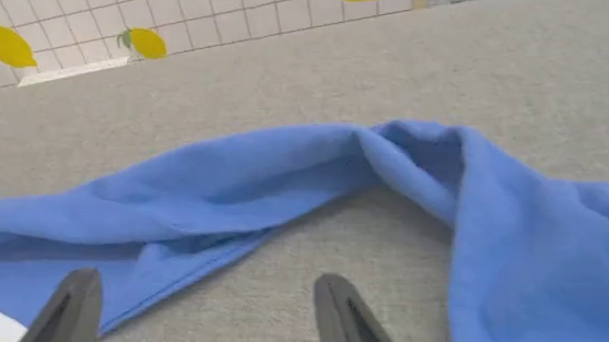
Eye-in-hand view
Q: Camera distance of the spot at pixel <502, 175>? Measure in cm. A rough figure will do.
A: 19 centimeters
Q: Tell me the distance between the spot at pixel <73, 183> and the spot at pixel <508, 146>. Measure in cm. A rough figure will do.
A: 20 centimeters
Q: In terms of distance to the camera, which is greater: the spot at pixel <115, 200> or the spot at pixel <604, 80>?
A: the spot at pixel <604, 80>
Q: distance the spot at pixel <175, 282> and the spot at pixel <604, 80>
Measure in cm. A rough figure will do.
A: 20 centimeters
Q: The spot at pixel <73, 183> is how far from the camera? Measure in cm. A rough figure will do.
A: 26 centimeters
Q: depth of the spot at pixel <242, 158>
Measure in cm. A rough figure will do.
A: 20 centimeters
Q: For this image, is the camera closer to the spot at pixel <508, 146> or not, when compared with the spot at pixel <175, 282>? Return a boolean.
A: false
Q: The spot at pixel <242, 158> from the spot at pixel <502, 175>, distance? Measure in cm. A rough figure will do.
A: 8 centimeters
